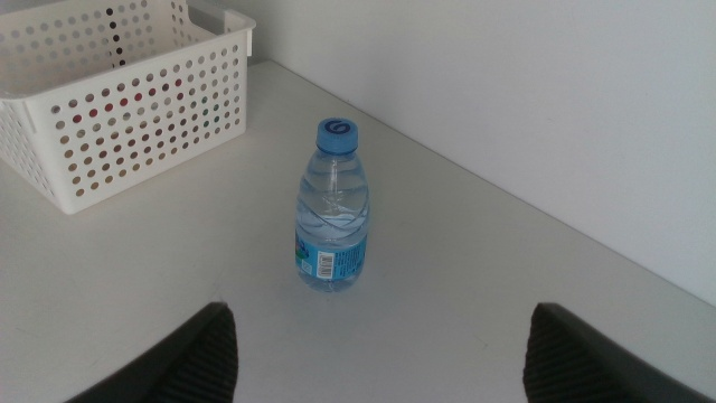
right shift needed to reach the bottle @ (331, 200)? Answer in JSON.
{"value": false}
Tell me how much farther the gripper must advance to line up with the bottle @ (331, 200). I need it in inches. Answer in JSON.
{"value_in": 11.0}
